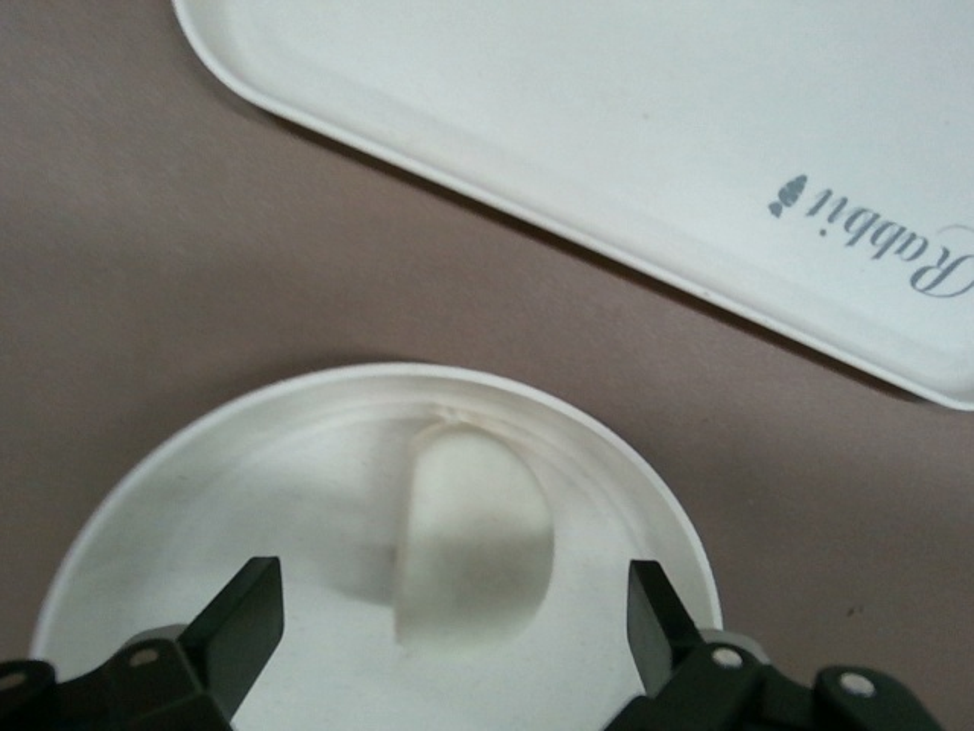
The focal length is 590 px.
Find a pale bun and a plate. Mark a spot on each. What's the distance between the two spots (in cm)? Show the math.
Pale bun: at (464, 526), depth: about 16.8 cm
Plate: at (230, 504), depth: about 17.4 cm
Gap in the image plane: about 7.0 cm
Depth gap = 17.4 - 16.8 = 0.6 cm
Straight-line distance = sqrt(gap in the image plane^2 + depth gap^2) = sqrt(7.0^2 + 0.6^2) = 7.0 cm
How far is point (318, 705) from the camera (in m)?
0.19
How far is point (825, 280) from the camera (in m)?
0.19
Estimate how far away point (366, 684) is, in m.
0.19
